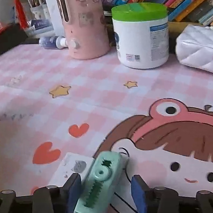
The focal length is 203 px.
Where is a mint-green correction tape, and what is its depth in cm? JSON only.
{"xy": [102, 184], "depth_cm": 16.2}
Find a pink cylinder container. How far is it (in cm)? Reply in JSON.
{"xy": [85, 19], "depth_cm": 32.2}
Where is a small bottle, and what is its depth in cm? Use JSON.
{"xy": [52, 42], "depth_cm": 44.6}
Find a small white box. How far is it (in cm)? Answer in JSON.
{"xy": [68, 165], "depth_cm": 18.2}
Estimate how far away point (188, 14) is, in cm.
35.9
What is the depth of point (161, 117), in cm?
23.1
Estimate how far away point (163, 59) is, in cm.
30.4
